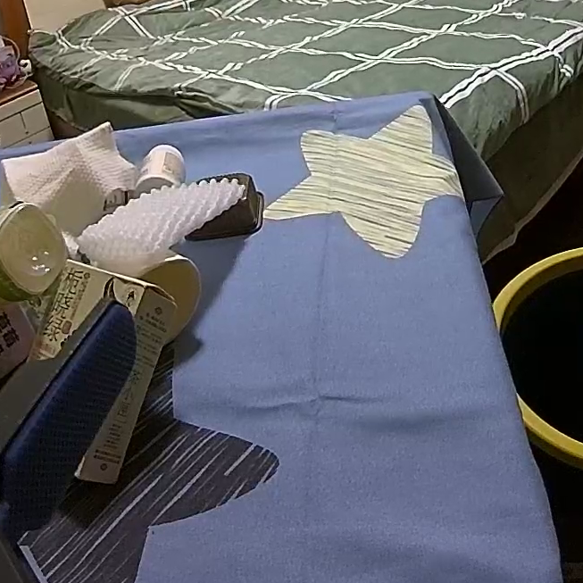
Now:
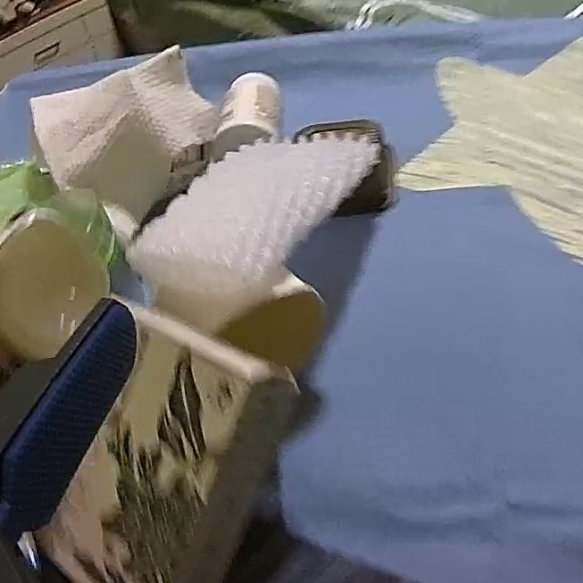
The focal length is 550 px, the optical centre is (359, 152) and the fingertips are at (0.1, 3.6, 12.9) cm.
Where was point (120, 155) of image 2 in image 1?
[69, 196]
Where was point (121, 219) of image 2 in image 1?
[72, 239]
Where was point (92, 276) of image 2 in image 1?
[58, 247]
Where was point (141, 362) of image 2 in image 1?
[85, 290]
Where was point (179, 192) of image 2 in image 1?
[108, 213]
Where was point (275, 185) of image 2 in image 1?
[170, 206]
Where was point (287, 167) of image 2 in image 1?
[179, 197]
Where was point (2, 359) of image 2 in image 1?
out of view
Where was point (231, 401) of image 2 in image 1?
[134, 299]
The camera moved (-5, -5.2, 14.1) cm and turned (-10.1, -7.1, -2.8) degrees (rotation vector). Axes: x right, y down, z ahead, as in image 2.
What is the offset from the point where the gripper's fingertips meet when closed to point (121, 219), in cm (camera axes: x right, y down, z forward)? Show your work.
In image 1: (72, 239)
Lens distortion: too large to triangulate
Depth ≈ 30.8 cm
Right of the camera ≈ -14.3 cm
Down from the camera ≈ 4.0 cm
From the fingertips = (right, down, depth) - fingertips = (-14.3, 4.0, 30.8) - (0.1, 3.6, 12.9) = (-14.4, 0.4, 17.9) cm
Would closing now pinch that exact spot? no
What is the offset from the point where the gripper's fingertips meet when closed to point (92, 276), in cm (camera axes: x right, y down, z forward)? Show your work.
In image 1: (58, 247)
Lens distortion: significant, but it mostly cancels in the depth
With the camera's turn undone = (58, 247) rotated by (10.1, 7.1, 2.8) degrees = (143, 134)
Parallax in y = 134 - 276 = -142 px
Pixels from centre = 134 - 152 = -18 px
Depth = (focal length × move down - pixels from centre × move ahead) / parallax = (550 × (-5.2) - (-18) × 14.1) / (-142) = (-2860 - (-253.8)) / (-142) = -2606.2 / (-142) = 18.4 cm
Right of the camera ≈ -10.0 cm
Down from the camera ≈ 4.6 cm
From the fingertips = (right, down, depth) - fingertips = (-10.0, 4.6, 18.4) - (0.1, 3.6, 12.9) = (-10.1, 1.0, 5.5) cm
Would closing now pinch that exact spot? no
